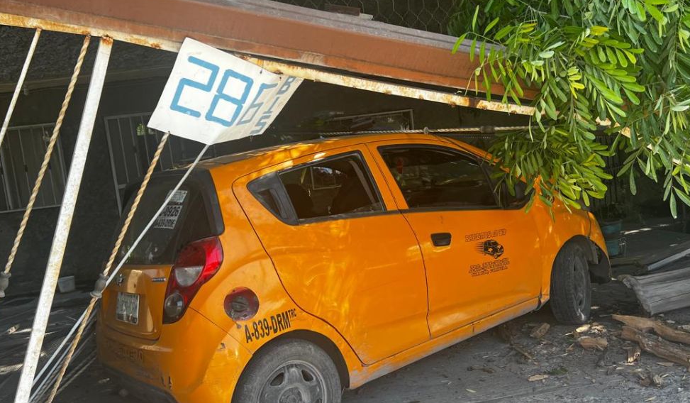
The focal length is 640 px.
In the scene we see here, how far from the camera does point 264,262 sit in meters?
3.47

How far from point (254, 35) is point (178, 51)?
34 cm

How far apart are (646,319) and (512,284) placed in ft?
4.10

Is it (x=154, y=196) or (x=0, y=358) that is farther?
(x=0, y=358)

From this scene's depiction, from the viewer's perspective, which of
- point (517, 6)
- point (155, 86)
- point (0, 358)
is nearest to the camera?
point (517, 6)

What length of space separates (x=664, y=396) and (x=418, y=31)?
2.67 m

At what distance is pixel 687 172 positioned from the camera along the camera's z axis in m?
3.27

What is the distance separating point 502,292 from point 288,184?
1814mm

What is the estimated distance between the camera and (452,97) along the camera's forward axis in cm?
335

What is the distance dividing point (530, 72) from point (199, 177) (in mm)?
1851

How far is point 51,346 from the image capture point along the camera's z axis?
19.9ft

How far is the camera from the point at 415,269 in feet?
13.1

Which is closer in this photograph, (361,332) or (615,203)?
(361,332)

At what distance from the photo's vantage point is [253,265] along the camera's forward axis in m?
3.43

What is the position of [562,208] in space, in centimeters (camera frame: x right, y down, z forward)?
(175, 6, 510)

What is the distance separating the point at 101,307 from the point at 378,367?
69.7 inches

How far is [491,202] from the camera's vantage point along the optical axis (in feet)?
15.3

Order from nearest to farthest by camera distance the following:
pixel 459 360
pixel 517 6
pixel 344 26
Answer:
1. pixel 344 26
2. pixel 517 6
3. pixel 459 360

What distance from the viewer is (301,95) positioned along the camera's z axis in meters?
9.80

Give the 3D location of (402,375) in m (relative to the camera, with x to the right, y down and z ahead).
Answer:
(0.43, 1.29, 4.71)

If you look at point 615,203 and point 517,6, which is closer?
point 517,6

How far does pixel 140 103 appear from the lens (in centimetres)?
1006

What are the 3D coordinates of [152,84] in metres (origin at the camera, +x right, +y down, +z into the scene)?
(-2.91, -1.76, 9.83)
